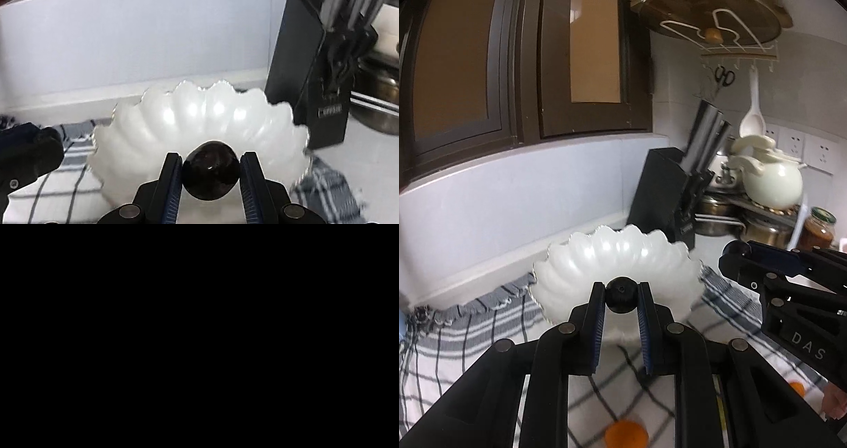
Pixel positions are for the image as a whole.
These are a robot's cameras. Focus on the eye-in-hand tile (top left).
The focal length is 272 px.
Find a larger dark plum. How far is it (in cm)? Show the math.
Position in the image: (211, 176)
Opposite edges: (191, 152), (229, 191)
Span in pixels = sqrt((229 - 191)^2 + (191 - 152)^2) = 54 px
Actual span: about 2.4 cm
Distance = focal length * actual span / span in pixels = 272 * 2.4 / 54 = 12.1 cm
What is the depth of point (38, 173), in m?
0.113
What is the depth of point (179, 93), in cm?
44.7
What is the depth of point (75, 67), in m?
0.447
